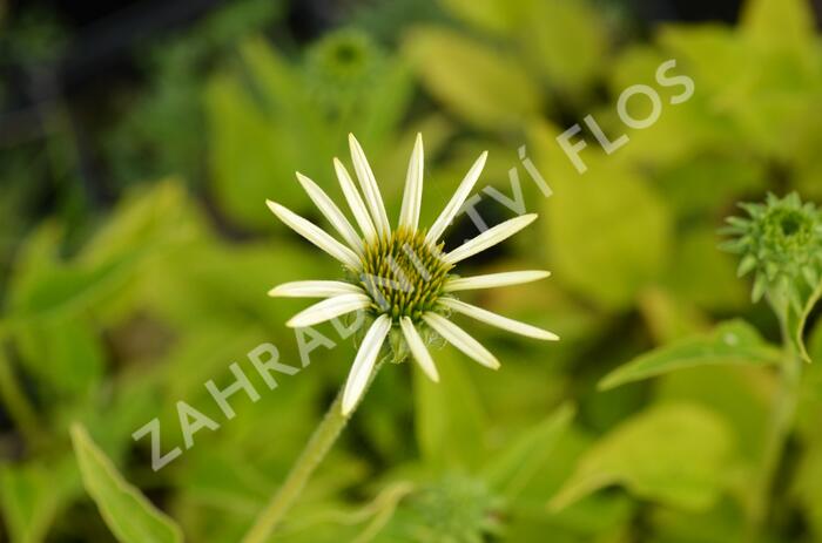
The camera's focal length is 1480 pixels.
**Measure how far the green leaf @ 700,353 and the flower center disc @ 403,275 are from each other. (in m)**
0.083 meters.

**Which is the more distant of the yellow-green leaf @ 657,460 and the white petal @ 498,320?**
The yellow-green leaf.

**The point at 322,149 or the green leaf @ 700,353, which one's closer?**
The green leaf @ 700,353.

